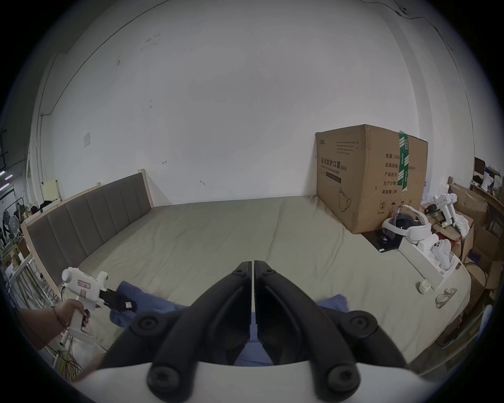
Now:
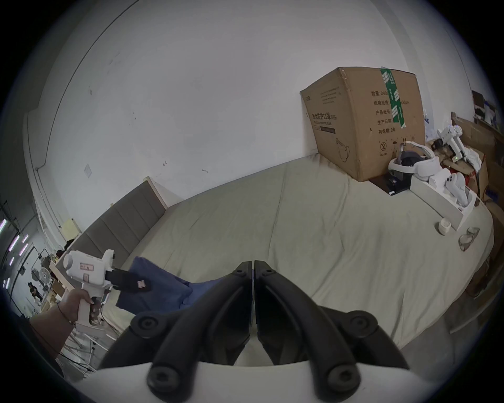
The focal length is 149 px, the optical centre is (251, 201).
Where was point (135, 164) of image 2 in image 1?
[135, 152]
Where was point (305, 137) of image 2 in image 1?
[308, 177]
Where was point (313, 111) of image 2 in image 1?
[323, 155]
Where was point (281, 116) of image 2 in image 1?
[292, 151]
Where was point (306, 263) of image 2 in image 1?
hidden
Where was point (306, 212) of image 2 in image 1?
[300, 254]
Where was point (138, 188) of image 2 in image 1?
[130, 178]
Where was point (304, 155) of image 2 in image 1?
[303, 194]
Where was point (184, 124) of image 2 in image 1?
[196, 130]
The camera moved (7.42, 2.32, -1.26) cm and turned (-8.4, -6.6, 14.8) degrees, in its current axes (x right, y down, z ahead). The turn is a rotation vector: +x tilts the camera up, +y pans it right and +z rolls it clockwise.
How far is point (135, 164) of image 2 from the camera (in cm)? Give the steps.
Match in image 1: (135, 152)
Lens distortion: too large to triangulate
Estimated depth ≈ 117.7 cm
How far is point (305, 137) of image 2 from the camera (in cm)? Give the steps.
Match in image 1: (308, 177)
Lens distortion: too large to triangulate
Estimated depth ≈ 103.9 cm
